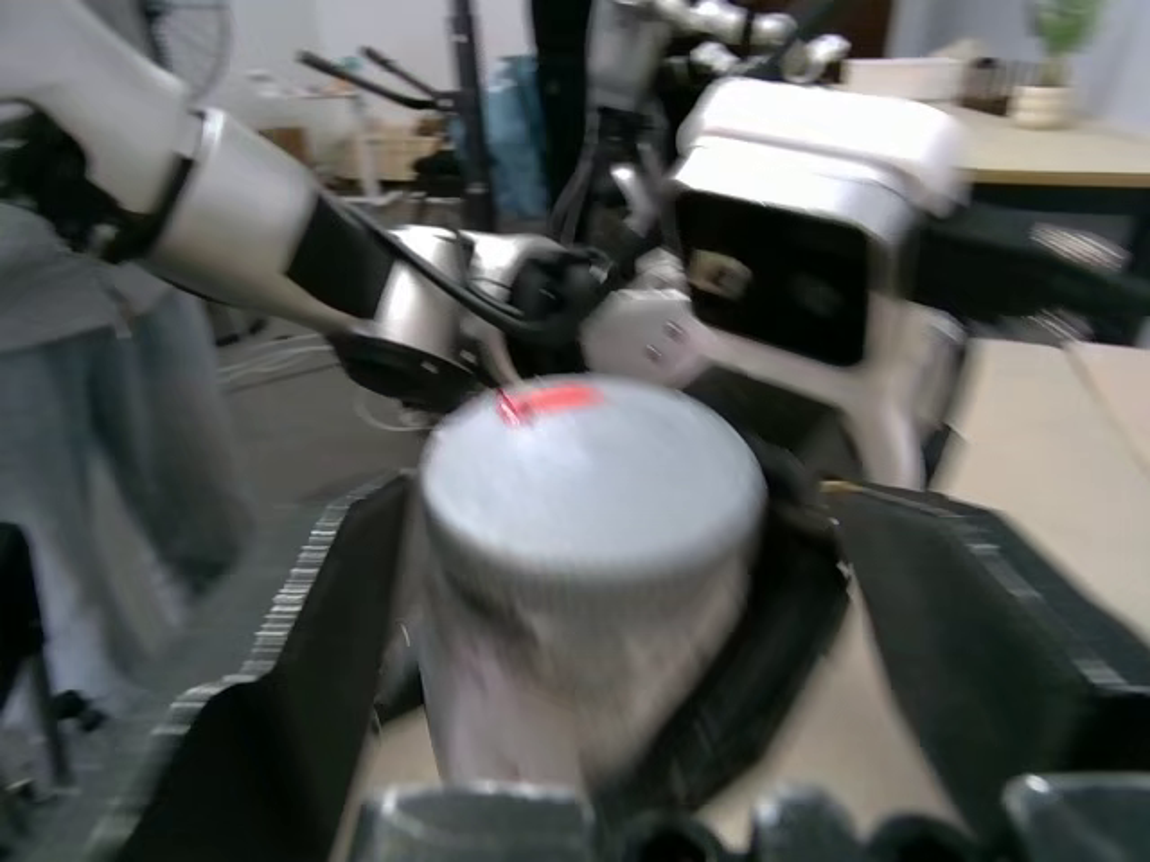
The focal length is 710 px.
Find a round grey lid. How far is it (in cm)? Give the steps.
Position in the image: (584, 485)
Edges: (423, 496), (760, 475)
Size in pixels = √((760 - 423)² + (496 - 475)²) = 338 px
Physical size ≈ 4.8 cm
Distance = focal length × physical size / size in pixels = 710 × 4.8 / 338 = 10.1 cm
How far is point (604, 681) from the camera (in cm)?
9.0
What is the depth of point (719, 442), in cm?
11.0
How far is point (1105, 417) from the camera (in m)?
0.512
